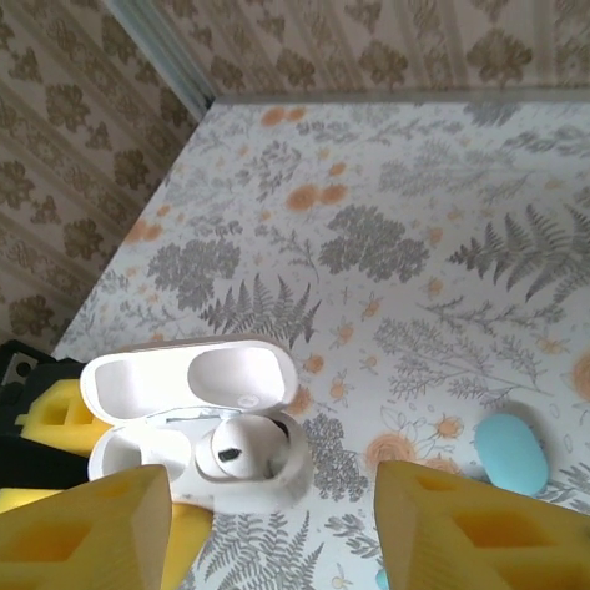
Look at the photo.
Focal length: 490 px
Scanned at equal distance, which of the white case at (165, 393) or the white earbud at (245, 448) would fill more pixels of a time-of-flight sensor's image?
[A] the white case
[B] the white earbud
[A] the white case
Compared with the white earbud at (245, 448), is the white case at (165, 393) the object that calls for a wider grip from the robot hand?
[A] no
[B] yes
[B] yes
